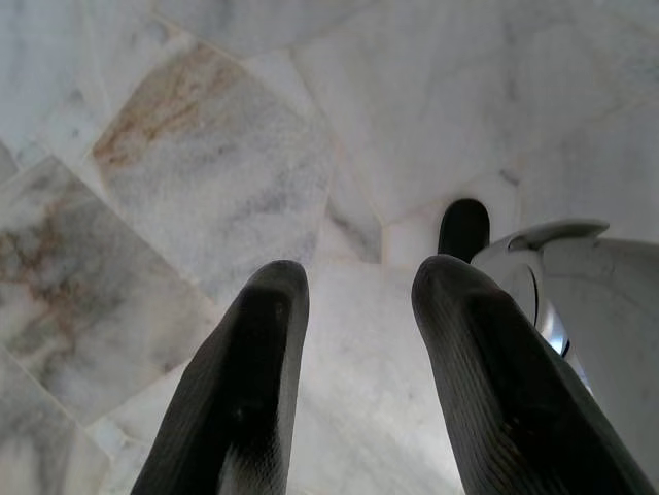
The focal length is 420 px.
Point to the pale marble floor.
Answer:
[206, 133]

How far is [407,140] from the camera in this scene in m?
0.649

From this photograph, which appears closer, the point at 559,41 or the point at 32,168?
the point at 559,41

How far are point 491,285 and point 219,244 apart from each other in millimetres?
645

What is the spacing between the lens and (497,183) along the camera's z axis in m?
0.637

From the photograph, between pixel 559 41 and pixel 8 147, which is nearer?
pixel 559 41

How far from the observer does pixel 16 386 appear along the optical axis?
741 mm

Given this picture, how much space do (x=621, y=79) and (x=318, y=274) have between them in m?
0.542

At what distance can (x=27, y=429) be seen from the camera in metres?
0.742

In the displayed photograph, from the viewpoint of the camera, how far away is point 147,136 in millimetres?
695

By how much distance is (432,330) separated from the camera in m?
0.090

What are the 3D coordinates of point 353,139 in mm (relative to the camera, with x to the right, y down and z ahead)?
(32, -167, 657)

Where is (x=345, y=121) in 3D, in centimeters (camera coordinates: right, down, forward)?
(1.9, -19.6, 65.8)

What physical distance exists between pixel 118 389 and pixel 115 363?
4.5 cm

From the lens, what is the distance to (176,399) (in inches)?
2.62

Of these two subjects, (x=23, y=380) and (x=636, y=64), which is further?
(x=23, y=380)

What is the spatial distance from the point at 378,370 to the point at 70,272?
0.550 meters

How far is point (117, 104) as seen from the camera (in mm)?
699
